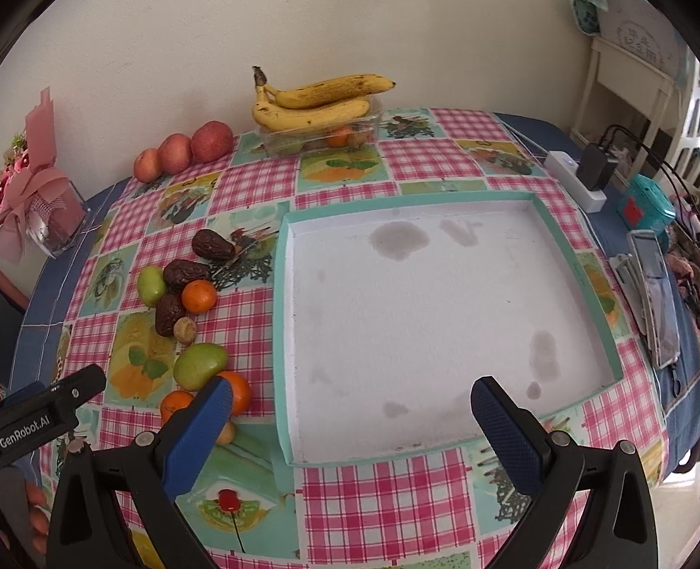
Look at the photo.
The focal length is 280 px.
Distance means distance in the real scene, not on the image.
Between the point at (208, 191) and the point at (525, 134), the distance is 55.8 cm.
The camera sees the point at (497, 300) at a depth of 23.1 cm.
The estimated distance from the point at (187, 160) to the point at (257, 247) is 29.6 cm.
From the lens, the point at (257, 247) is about 29.5 cm away.
